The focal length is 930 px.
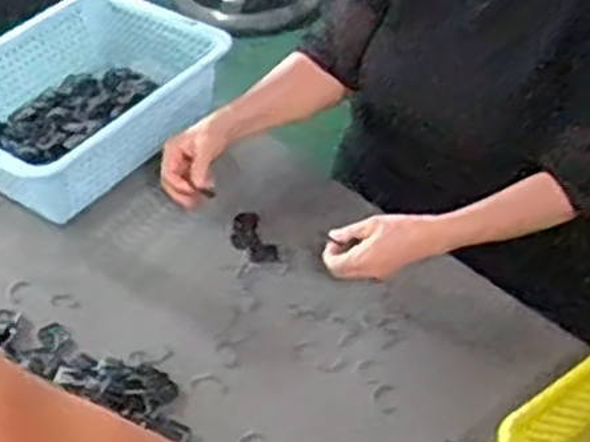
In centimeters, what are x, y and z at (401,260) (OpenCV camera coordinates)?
(12.7, 4.7, 111.4)

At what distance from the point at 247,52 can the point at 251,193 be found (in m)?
1.503

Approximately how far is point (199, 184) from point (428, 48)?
361 millimetres

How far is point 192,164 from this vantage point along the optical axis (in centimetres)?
117.4

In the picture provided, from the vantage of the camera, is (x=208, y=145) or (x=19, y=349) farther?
(x=208, y=145)

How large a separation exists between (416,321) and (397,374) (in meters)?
0.083

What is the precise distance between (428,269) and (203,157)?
33.7 cm

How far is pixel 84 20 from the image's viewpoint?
140.4 cm

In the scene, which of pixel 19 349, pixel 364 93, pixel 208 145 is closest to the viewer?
pixel 19 349

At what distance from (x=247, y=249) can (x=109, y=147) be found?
8.91 inches

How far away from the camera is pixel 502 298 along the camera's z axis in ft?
3.686

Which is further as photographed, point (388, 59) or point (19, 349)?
point (388, 59)

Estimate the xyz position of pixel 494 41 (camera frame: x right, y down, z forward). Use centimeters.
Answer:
(26.5, -23.8, 125.5)

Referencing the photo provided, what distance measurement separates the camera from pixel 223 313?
3.529ft

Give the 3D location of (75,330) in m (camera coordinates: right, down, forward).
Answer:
(-0.250, 0.125, 1.048)

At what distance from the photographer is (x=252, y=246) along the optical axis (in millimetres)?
1171

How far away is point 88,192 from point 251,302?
28.2 centimetres

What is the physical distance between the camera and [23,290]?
1.113 metres

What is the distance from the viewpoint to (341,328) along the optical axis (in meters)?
1.083

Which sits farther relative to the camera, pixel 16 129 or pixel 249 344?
pixel 16 129

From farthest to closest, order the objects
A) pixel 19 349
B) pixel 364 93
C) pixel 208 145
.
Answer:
1. pixel 364 93
2. pixel 208 145
3. pixel 19 349

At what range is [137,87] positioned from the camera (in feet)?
4.687

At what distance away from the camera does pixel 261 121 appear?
1.341 metres
